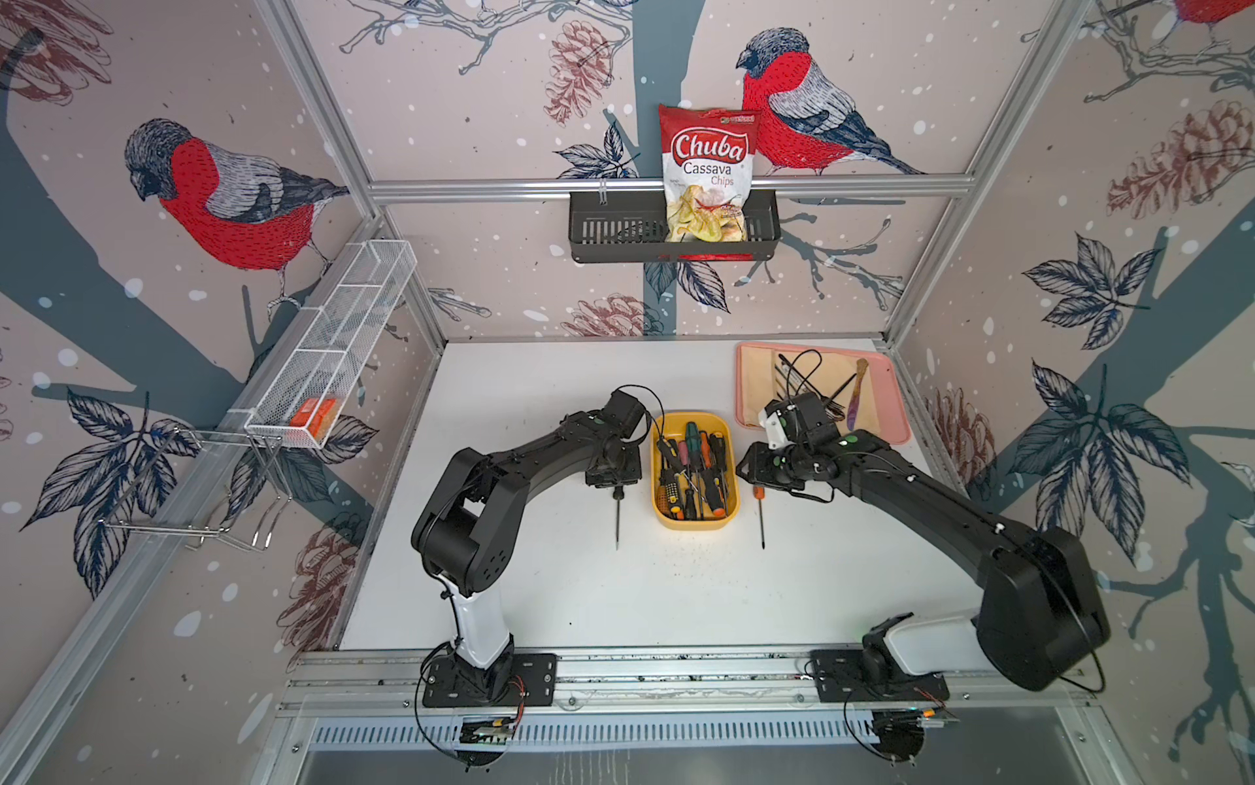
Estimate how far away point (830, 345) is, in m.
1.22
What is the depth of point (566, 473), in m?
0.62
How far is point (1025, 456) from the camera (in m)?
0.85
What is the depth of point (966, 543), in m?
0.47
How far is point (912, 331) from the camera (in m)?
1.20
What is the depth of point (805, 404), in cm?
67.6
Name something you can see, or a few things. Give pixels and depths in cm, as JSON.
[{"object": "wooden handled knife", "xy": [863, 363], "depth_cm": 116.4}]
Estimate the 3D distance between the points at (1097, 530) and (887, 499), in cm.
44.6
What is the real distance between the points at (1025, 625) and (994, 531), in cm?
8.3
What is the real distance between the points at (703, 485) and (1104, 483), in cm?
61.7
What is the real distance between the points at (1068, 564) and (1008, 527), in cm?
5.0
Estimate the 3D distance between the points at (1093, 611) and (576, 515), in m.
0.73
